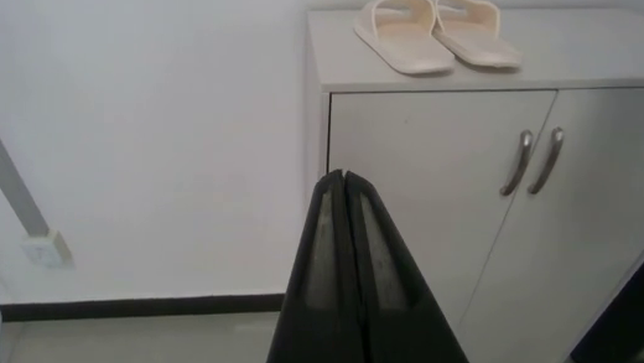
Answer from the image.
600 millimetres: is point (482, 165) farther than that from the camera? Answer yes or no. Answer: No
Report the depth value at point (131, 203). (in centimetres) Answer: 70.7 centimetres
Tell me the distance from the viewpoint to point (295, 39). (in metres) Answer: 0.573 metres
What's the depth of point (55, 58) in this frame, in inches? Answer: 21.8 inches
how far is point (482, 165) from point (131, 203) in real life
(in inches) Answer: 22.9 inches
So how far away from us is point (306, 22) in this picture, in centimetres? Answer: 53.2 centimetres
